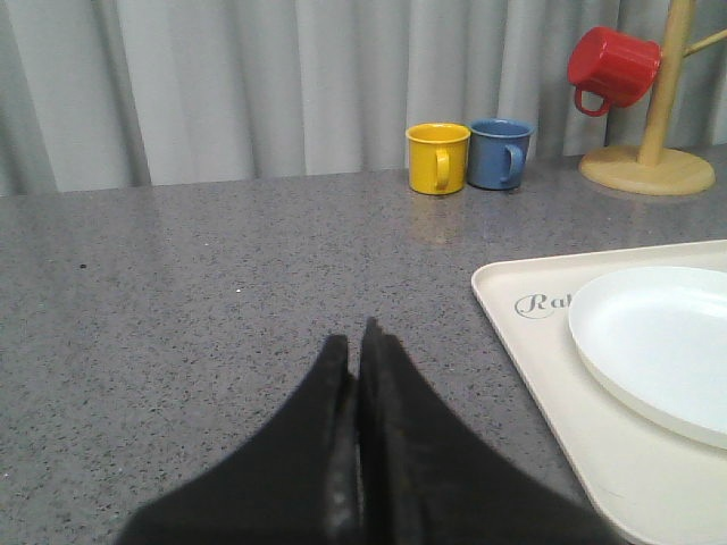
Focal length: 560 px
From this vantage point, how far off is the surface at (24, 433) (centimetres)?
34.6 centimetres
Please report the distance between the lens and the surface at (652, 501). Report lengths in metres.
0.288 metres
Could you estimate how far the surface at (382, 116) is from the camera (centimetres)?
72.9 centimetres
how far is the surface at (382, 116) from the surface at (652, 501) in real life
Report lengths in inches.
21.6 inches
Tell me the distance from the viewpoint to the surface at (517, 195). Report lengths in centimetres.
65.0 centimetres
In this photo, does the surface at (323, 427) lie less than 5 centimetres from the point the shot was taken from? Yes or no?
No
